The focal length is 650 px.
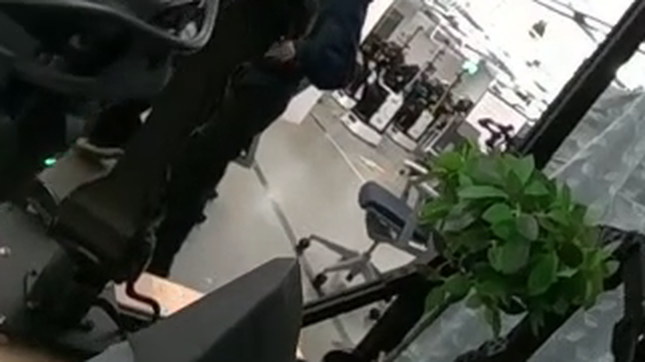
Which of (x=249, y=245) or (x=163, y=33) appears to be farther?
(x=249, y=245)

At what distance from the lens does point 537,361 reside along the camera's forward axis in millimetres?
2497

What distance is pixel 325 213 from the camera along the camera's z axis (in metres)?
4.342

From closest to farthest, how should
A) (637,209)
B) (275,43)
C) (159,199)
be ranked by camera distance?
(275,43)
(159,199)
(637,209)

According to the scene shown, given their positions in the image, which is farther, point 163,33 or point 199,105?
point 199,105

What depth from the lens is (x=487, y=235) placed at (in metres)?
0.614

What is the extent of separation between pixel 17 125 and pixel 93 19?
0.053 metres

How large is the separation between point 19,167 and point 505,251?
1.415ft

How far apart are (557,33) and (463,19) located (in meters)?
0.731

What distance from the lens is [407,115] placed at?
4.844 metres

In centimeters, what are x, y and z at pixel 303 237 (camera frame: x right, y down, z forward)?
(-10.0, 35.3, 418.1)

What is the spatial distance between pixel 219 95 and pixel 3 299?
0.928ft

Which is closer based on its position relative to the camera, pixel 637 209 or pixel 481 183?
pixel 481 183

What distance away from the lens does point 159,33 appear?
31.2cm

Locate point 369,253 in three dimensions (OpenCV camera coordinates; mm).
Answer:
(285, 419, 3786)

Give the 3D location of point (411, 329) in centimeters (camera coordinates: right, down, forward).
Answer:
(10.8, 17.7, 77.1)

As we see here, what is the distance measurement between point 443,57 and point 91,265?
439.8cm

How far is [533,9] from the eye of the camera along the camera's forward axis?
4.516m

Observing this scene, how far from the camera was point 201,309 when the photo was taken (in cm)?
8.6

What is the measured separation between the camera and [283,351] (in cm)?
9.9

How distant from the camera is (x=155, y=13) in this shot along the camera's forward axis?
1.023 feet

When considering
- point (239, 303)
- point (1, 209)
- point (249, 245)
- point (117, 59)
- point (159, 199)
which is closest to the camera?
point (239, 303)

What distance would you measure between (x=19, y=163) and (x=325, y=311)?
53.1cm
